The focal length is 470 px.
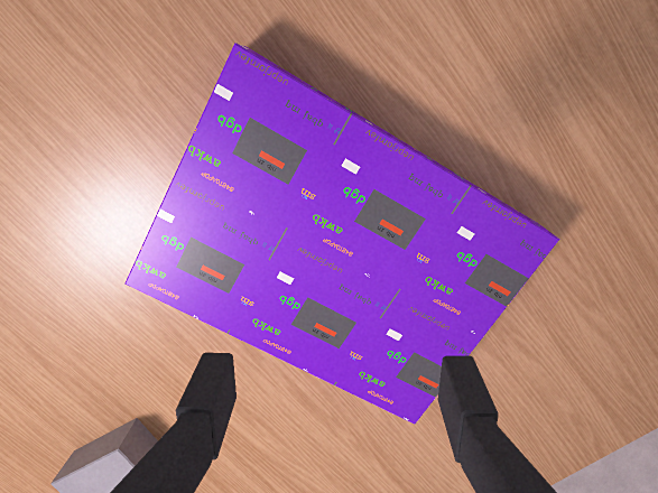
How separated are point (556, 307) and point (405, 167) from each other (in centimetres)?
15.7

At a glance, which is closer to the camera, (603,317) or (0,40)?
(0,40)

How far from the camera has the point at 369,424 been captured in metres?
0.36

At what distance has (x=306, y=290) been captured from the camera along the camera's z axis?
11.26 inches

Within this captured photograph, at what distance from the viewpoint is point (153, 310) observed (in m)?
0.33

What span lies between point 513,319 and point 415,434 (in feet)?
0.39

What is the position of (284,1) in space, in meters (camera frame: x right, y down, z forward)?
(-0.025, -0.136, 0.264)

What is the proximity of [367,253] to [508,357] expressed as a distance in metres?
0.14

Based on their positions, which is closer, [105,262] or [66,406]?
[105,262]

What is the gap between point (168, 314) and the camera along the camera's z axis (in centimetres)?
33.1

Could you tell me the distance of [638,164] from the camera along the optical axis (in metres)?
0.29

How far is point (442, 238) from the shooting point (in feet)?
0.90

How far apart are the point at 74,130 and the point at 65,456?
258 mm

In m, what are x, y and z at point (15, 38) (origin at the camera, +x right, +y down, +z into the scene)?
(-0.178, -0.118, 0.274)

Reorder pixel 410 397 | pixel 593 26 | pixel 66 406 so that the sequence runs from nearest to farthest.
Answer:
pixel 593 26, pixel 410 397, pixel 66 406

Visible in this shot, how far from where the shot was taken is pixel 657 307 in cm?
32.1

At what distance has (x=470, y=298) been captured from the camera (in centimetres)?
28.5
